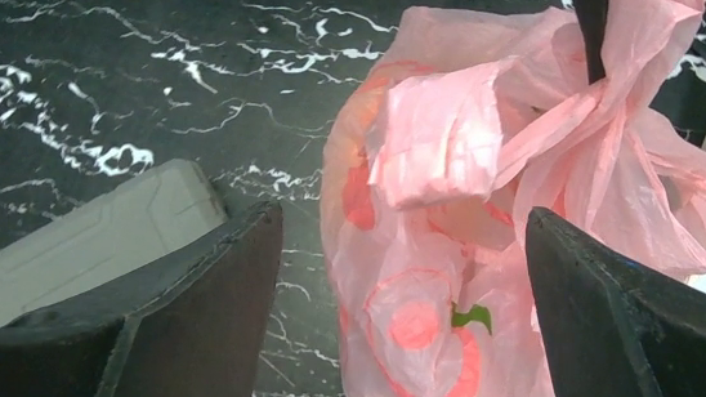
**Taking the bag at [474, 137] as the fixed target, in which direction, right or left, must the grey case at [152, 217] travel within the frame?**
Right

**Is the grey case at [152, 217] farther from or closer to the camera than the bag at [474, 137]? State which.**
Farther

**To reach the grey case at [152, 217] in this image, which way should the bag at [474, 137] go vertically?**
Down

